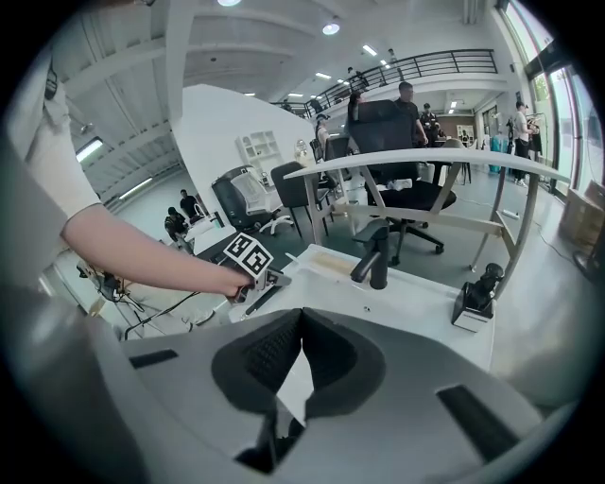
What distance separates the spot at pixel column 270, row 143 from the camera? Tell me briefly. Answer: Measured from the camera, the spot at pixel column 270, row 143 is 127.2 in away.
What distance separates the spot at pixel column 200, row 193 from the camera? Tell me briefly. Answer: Measured from the camera, the spot at pixel column 200, row 193 is 81.9 in away.
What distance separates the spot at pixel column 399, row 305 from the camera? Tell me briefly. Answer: Measured from the camera, the spot at pixel column 399, row 305 is 10.5 in away.
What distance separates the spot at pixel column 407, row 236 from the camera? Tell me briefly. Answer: Measured from the camera, the spot at pixel column 407, row 236 is 42.1 in away.
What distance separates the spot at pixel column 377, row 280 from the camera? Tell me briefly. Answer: Measured from the camera, the spot at pixel column 377, row 280 is 12.2 in away.
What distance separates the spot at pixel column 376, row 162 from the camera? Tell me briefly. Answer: Measured from the camera, the spot at pixel column 376, row 162 is 15.1 in away.
